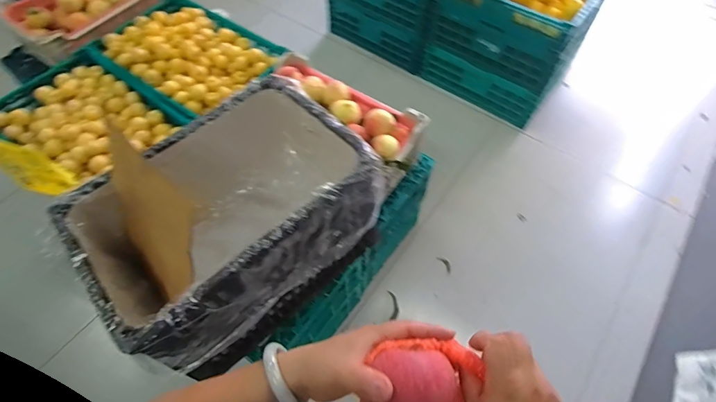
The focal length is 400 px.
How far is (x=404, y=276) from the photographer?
4.824ft

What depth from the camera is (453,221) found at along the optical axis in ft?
4.96

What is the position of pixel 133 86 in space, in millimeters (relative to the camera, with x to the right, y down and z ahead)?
(-752, -383, 1357)

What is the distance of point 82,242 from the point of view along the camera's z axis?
661mm

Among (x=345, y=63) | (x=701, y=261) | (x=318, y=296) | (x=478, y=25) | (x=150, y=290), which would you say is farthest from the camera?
(x=345, y=63)

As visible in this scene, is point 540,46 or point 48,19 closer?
point 540,46

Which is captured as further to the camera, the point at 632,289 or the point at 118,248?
the point at 632,289

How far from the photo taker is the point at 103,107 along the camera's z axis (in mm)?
1348

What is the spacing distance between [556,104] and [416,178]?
4.895 feet

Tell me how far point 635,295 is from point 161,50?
5.870 feet

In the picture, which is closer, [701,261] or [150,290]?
[150,290]

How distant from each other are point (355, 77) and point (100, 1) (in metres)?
1.11

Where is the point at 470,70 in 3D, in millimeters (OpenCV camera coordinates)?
(475, -554, 1714)

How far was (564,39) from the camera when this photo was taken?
4.579ft

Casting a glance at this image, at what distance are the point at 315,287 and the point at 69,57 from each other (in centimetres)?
130.8

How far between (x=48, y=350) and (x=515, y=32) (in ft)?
6.46

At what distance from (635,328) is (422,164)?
0.86 meters

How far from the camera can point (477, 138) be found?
1787 millimetres

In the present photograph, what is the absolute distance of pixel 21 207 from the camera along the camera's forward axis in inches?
65.93

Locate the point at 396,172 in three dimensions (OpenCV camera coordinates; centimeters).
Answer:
(11.0, -8.0, 115.8)

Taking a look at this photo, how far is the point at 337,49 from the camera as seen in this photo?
206.6 centimetres

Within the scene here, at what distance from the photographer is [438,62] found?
185.5cm

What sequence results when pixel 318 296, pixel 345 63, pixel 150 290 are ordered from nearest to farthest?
pixel 150 290 < pixel 318 296 < pixel 345 63
